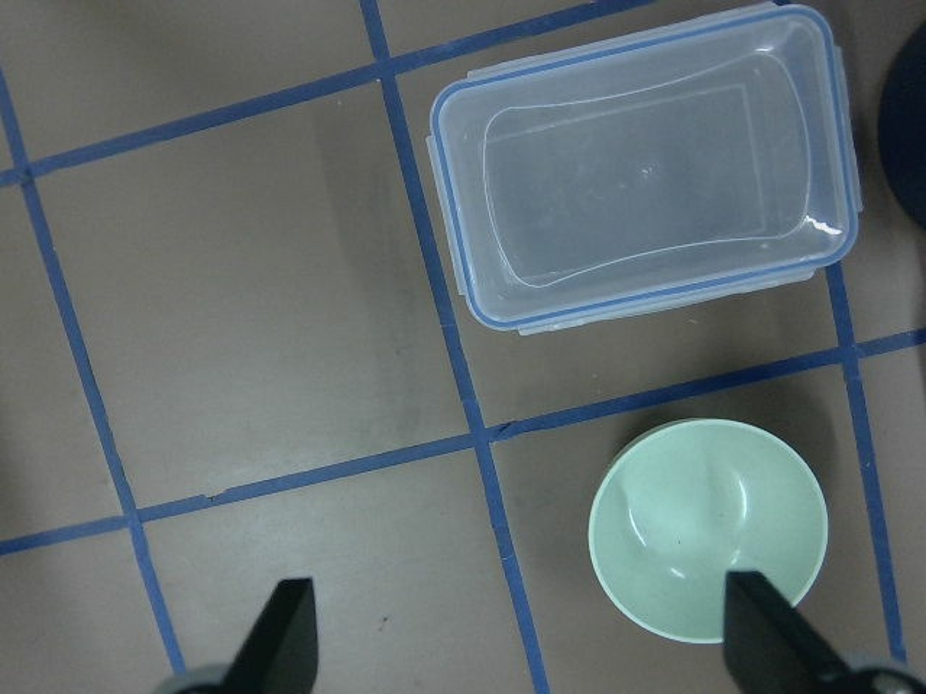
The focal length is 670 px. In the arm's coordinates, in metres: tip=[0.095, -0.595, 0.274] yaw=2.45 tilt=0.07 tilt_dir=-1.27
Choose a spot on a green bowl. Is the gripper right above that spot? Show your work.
Green bowl: at (709, 498)
Going straight down, the gripper lands at: (511, 404)
Gap right in the picture ≈ 0.127 m
Gap up in the picture ≈ -0.064 m
Picture right, in the arm's axes = (cos(yaw), sin(yaw)) = (cos(2.45), sin(2.45)) = (-0.770, 0.638)
Picture up, in the arm's axes = (-sin(yaw), cos(yaw)) = (-0.638, -0.770)
Move = gap right · picture right + gap up · picture up = 0.127 · (-0.770, 0.638) + (-0.064) · (-0.638, -0.770) = (-0.057, 0.130) m
Target = tip + move = (0.095, -0.595) + (-0.057, 0.130) = (0.038, -0.465) m
Length of the move = √((-0.057)² + 0.130²) = 0.142 m
Lined up (within 0.02 m)? 0.142 ≥ 0.02, so no
